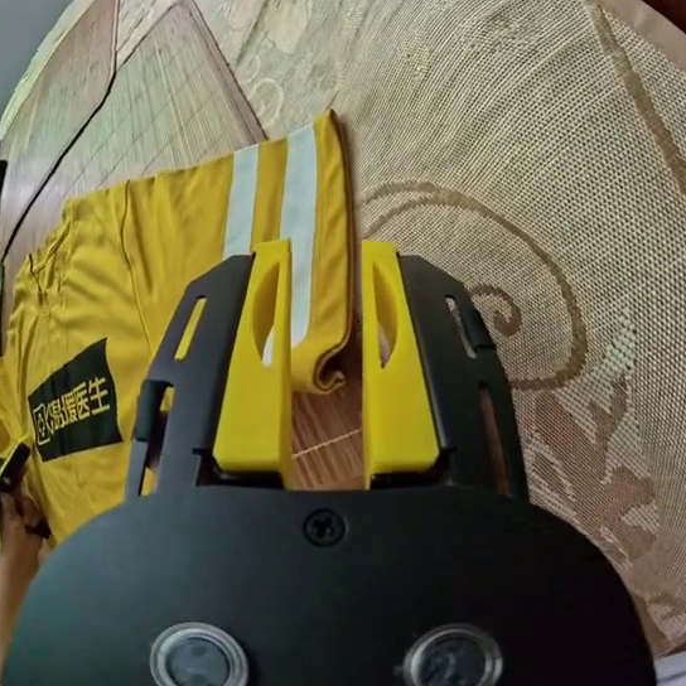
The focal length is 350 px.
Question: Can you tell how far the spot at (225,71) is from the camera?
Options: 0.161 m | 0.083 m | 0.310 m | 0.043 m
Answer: 0.310 m

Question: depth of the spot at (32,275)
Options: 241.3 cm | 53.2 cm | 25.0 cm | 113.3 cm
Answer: 53.2 cm

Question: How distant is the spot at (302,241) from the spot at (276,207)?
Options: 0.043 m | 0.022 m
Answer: 0.043 m

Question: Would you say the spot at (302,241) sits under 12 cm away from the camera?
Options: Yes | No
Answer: No

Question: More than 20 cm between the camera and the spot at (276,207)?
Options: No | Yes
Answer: Yes

